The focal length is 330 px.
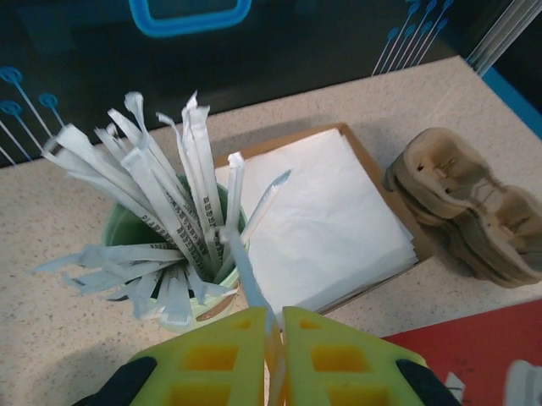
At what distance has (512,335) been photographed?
205mm

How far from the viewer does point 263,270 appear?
37.1 cm

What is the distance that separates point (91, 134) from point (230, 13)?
238 millimetres

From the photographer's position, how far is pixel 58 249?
0.375 metres

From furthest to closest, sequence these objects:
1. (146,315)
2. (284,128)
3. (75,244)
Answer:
(284,128) → (75,244) → (146,315)

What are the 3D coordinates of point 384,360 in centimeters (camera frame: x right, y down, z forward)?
(2.1, 3.0, 6.2)

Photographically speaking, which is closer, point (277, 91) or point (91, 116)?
point (91, 116)

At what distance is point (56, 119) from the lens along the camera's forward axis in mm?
391

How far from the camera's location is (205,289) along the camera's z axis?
0.204 metres

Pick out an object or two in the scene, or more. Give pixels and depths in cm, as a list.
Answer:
- brown box (416, 230): 40.0 cm

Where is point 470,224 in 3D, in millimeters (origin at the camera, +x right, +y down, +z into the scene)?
(234, 26, 384)

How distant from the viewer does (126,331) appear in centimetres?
34.6

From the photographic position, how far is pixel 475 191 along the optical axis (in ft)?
1.279

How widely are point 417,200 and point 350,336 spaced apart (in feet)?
1.233

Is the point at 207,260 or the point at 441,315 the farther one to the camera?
the point at 441,315

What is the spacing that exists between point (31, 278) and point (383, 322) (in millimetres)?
402

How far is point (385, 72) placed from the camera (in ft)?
2.005

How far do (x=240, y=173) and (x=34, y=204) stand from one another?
314mm
